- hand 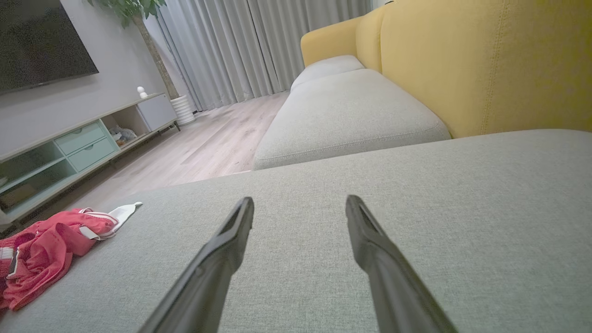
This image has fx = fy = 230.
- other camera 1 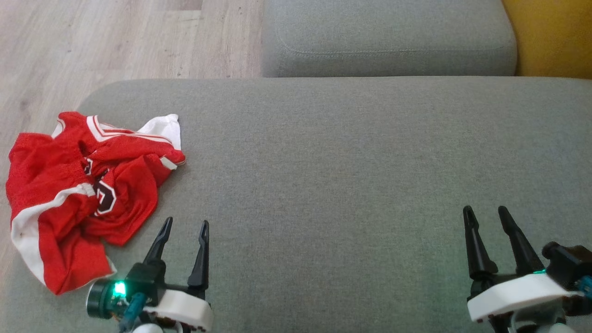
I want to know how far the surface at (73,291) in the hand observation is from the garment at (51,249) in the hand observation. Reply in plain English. It comes to 4.2 inches.
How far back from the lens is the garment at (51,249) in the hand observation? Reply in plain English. Depth: 14.3 inches.
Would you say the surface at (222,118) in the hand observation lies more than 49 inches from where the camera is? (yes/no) yes
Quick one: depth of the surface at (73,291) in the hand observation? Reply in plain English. Around 12.5 inches.
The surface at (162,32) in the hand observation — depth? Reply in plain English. About 132.4 inches from the camera.
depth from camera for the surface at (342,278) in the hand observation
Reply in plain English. Roughly 9.0 inches from the viewpoint.
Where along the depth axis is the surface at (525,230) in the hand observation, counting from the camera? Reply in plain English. It's roughly 8.6 inches from the lens.
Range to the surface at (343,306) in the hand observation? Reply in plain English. Maybe 8.2 inches.
